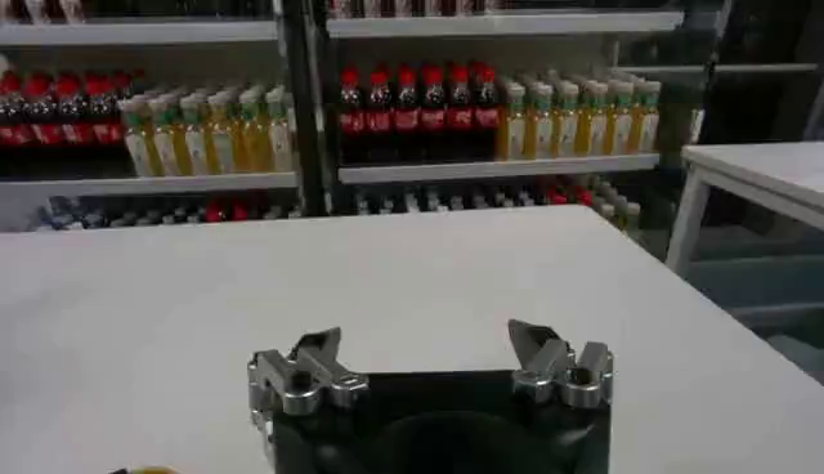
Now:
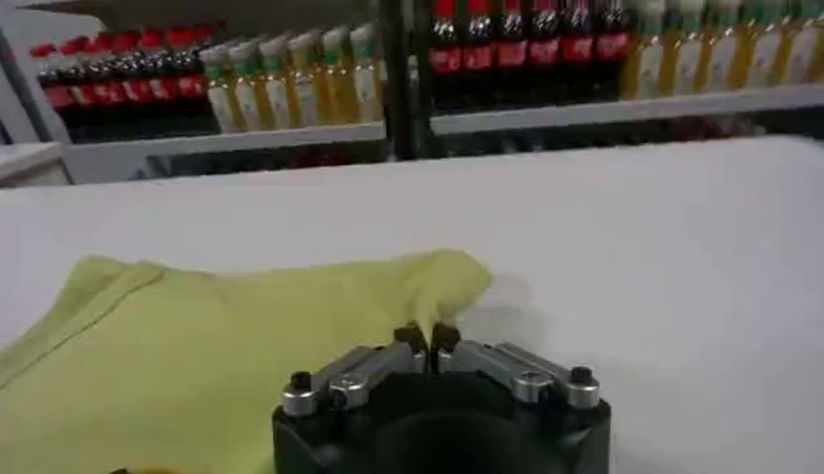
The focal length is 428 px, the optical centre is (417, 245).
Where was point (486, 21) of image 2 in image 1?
[385, 91]
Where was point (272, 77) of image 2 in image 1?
[191, 128]
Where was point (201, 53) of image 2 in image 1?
[120, 102]
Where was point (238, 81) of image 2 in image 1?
[157, 130]
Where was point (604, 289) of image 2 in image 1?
[422, 316]
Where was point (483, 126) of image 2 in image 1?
[383, 178]
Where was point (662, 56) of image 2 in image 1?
[524, 127]
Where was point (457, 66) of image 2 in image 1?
[361, 127]
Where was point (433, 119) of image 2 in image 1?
[341, 170]
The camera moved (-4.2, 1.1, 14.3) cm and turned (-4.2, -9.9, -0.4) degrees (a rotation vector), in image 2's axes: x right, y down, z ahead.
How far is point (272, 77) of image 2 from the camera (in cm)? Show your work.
Same point in image 1: (191, 128)
Lens distortion: small
With the camera's turn undone = (191, 128) rotated by (4.2, 9.9, 0.4) degrees = (276, 102)
Parallax in y = 102 − 77 = 25 px
Pixels from centre = 102 − 245 = -143 px
Depth = (focal length × move down − pixels from centre × move ahead) ÷ parallax = (428 × 1.1 − (-143) × 14.3) ÷ 25 = (470.8 − (-2044.9)) ÷ 25 = 2515.7 ÷ 25 = 100.6 cm
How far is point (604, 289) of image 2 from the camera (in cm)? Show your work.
Same point in image 1: (422, 316)
Lens distortion: small
With the camera's turn undone = (422, 316) rotated by (4.2, 9.9, 0.4) degrees = (496, 285)
Parallax in x = 496 − 604 = -108 px
Pixels from centre = 496 − 417 = 79 px
Depth = (focal length × move right − pixels from centre × move ahead) ÷ parallax = (428 × (-4.2) − 79 × 14.3) ÷ (-108) = (-1797.6 − 1129.7) ÷ (-108) = -2927.3 ÷ (-108) = 27.1 cm
